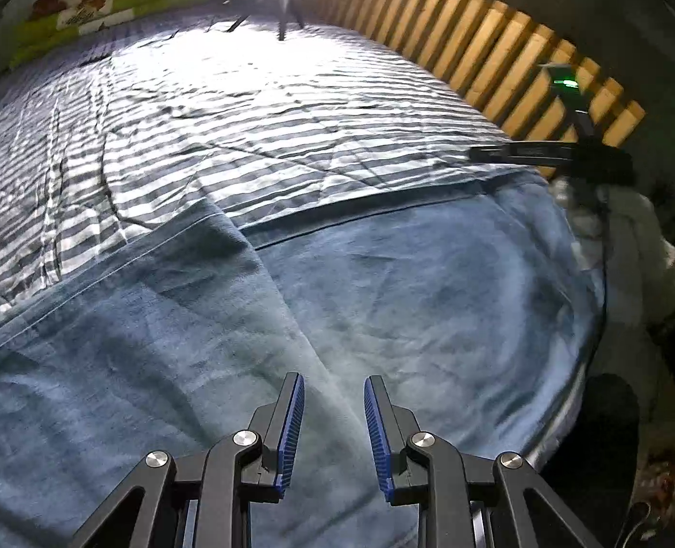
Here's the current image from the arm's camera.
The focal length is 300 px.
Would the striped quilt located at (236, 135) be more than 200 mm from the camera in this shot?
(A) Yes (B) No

A

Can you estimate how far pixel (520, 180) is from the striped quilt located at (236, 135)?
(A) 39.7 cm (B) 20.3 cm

A

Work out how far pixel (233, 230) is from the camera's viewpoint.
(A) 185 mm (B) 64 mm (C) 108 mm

A

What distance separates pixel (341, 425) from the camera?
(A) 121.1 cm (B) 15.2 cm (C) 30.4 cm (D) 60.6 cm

B

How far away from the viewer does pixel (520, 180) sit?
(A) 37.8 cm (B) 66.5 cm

A

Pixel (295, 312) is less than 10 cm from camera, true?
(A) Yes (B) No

B

